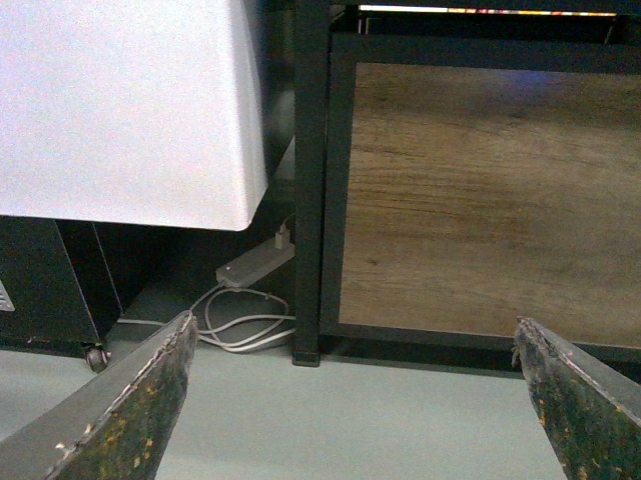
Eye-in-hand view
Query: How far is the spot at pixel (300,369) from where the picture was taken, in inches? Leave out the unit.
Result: 29.5
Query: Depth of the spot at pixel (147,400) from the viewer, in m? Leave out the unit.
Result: 0.076
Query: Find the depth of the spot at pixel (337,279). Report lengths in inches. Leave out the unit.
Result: 24.3
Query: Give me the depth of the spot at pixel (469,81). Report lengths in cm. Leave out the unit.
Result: 44.4
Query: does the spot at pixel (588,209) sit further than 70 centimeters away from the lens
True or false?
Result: False.
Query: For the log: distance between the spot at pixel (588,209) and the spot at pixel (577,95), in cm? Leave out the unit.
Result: 15.2
